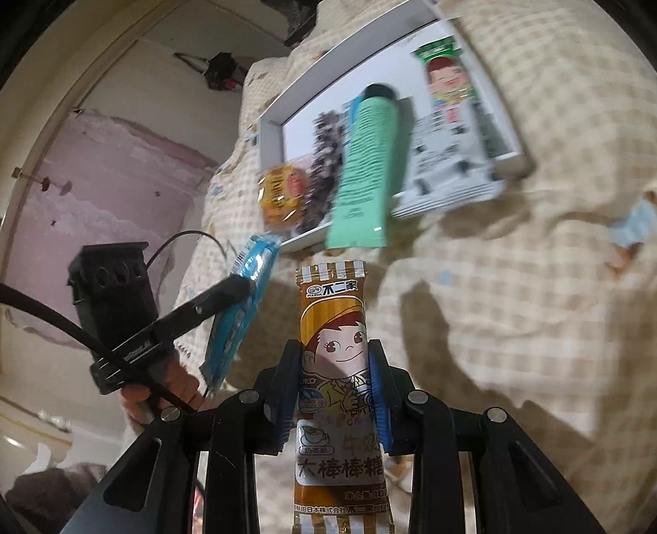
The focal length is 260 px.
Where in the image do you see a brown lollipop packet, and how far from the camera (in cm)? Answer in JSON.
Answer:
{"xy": [335, 353], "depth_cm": 10.3}

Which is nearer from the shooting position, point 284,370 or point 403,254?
point 284,370

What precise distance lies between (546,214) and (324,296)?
0.373ft

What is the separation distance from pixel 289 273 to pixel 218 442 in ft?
0.616

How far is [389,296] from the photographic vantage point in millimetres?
169

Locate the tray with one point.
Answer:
(271, 136)

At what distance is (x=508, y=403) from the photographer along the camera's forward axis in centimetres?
9.1

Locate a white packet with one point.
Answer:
[451, 174]

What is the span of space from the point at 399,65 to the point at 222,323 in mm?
257

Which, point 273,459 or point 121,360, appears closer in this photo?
point 121,360

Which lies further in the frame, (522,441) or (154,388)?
(154,388)

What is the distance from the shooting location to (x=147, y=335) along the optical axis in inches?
4.84

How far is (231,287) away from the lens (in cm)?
16.6

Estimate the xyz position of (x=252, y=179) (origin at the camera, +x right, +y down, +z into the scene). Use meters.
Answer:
(-0.098, -0.113, 0.319)

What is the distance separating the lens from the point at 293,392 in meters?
0.086

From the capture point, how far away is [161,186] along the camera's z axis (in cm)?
111.0

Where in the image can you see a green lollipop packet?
(446, 72)

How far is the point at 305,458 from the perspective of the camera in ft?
0.258

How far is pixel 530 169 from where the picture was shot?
98 mm

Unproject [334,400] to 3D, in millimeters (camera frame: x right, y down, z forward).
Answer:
(2, 51, 93)

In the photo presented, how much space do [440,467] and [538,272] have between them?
0.314 feet
